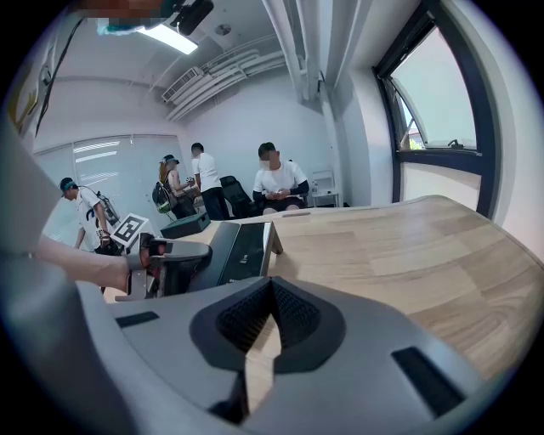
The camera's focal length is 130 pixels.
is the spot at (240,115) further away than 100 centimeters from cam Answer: yep
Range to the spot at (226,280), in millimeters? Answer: Approximately 178 millimeters.
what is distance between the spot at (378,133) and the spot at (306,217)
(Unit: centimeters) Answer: Somewhere around 118.2 centimeters.
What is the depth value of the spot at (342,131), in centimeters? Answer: 157.0 centimeters from the camera.
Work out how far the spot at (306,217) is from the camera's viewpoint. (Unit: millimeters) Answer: I'd estimate 453 millimeters.
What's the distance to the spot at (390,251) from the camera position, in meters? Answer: Roughly 0.201 meters from the viewpoint.
